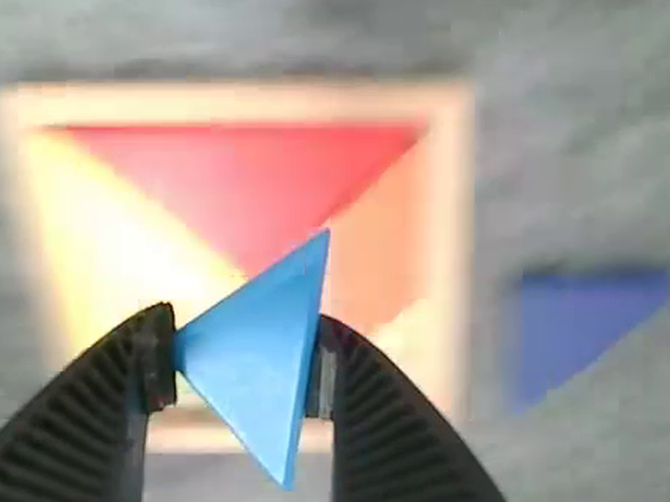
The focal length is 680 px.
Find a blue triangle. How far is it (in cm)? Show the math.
Pixel: (574, 316)
Edge pixels: (545, 274), (606, 350)
Size in the image = √((606 − 545)² + (350 − 274)²) = 97 px
True size ≈ 3.1 cm
Depth = focal length × true size / size in the image = 680 × 3.1 / 97 = 21.7 cm
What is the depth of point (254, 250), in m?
0.192
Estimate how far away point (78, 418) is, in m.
0.096
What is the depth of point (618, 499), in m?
0.236
